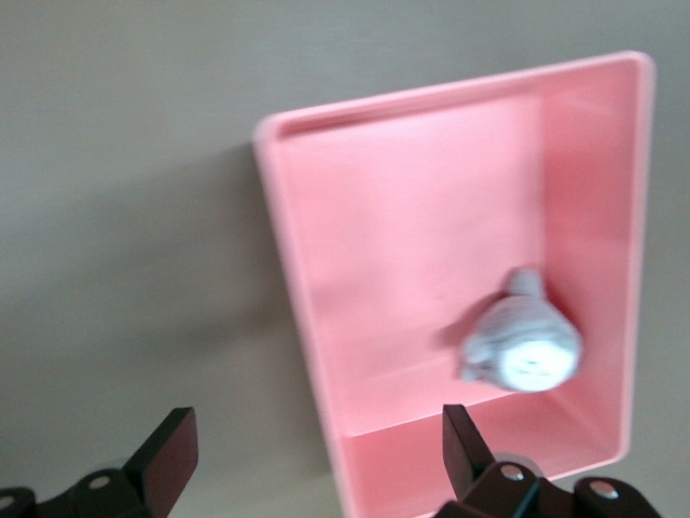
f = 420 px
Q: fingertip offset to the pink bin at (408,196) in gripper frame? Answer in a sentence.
Head 63 millimeters right, 91 millimeters up and 198 millimeters forward.

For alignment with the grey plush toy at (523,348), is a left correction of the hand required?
no

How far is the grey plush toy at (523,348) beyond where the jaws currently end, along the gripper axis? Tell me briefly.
167 millimeters from the fingertips.

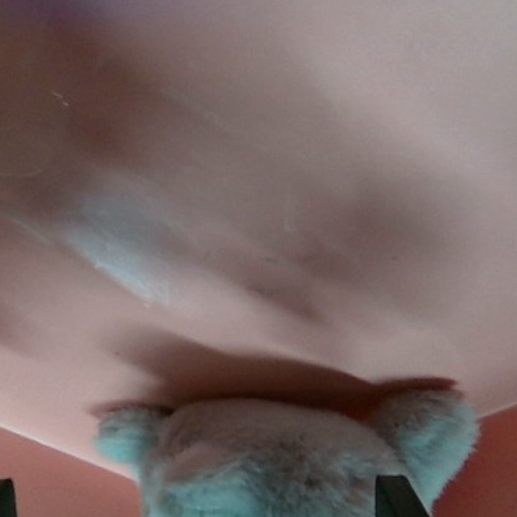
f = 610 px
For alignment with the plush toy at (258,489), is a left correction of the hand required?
no

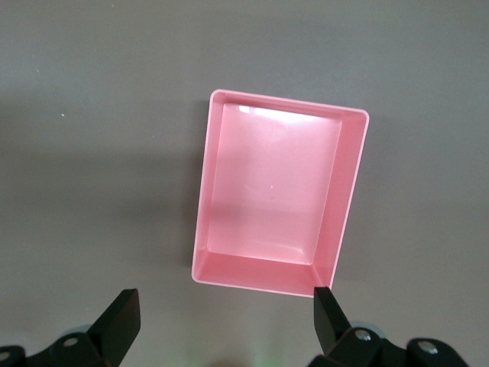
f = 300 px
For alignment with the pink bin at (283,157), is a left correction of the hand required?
no

